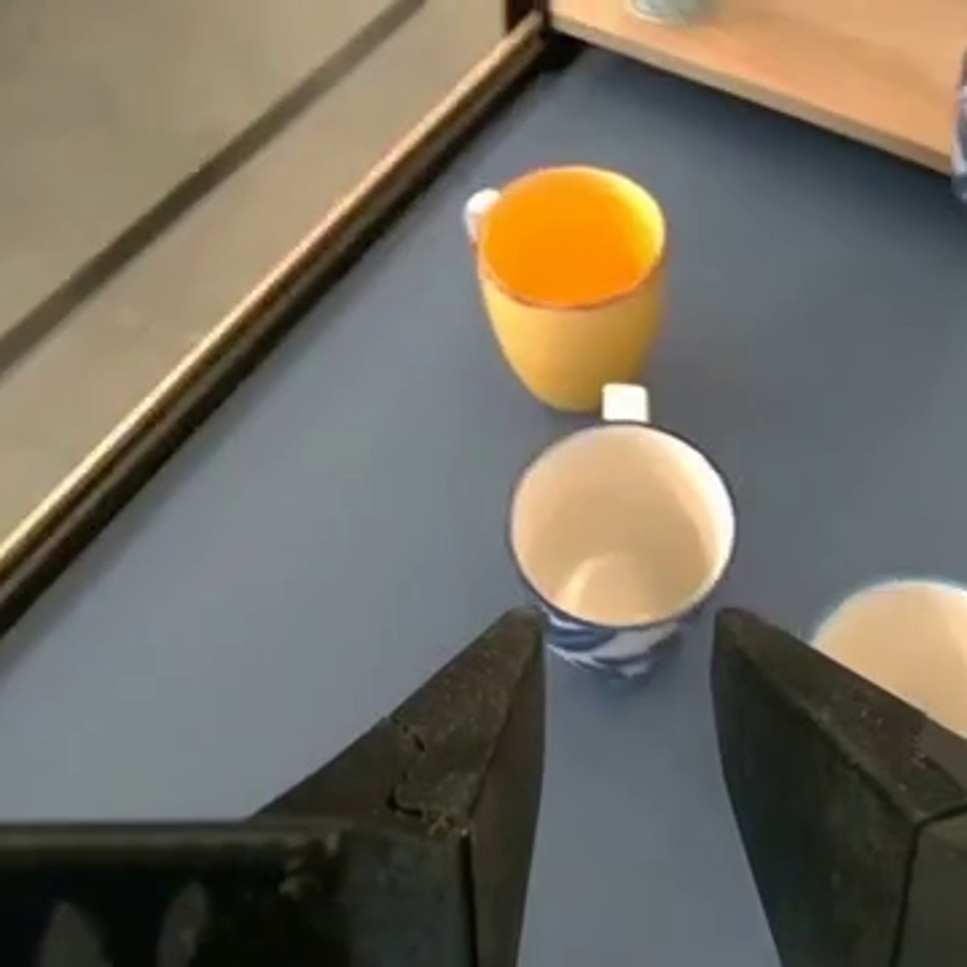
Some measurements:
how far is the orange mug near (570, 278) off the gripper line vertically in the hand cam
(Unit: m) Use a full sentence. On the wrist cam picture, the orange mug near (570, 278) is away from where the fingers aim, vertically, by 0.008 m up.
What's the camera depth reading for the orange mug near (570, 278)? (Unit: m) Use a full sentence. The depth of the orange mug near (570, 278) is 0.424 m.
Compute the distance along the gripper's forward axis from the finger tips to the white mug near (619, 546). (Unit: m) Use a full sentence. In the pointing direction, the distance still to close between the jaws and the white mug near (619, 546) is 0.268 m.
